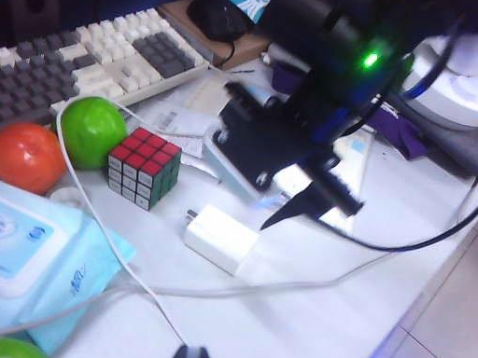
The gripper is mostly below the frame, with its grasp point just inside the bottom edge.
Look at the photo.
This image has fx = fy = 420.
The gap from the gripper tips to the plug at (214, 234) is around 35.1 centimeters.
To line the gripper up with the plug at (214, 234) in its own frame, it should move 1.4 centimeters to the left and 18.3 centimeters down.
